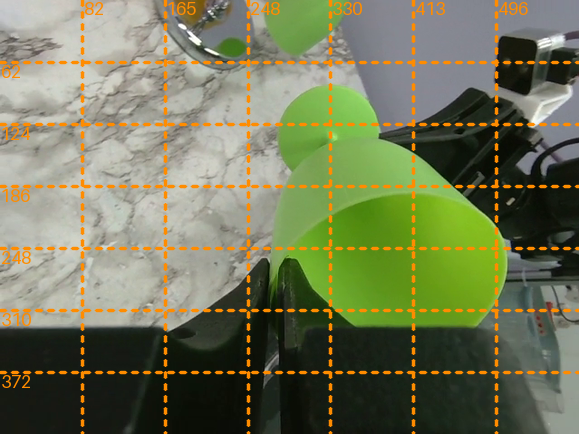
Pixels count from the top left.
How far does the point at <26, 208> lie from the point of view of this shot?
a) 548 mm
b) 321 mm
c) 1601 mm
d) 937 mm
b
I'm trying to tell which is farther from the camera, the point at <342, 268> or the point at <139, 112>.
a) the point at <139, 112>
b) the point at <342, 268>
a
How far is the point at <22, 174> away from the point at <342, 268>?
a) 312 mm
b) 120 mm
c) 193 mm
a
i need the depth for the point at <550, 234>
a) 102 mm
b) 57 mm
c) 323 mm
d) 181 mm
c
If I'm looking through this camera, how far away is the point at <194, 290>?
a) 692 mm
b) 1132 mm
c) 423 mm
c
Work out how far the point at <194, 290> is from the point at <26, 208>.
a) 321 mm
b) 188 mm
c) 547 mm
b
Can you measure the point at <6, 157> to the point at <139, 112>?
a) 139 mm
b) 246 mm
a
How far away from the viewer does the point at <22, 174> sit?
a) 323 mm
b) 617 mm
a
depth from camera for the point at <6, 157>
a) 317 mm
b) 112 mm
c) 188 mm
a
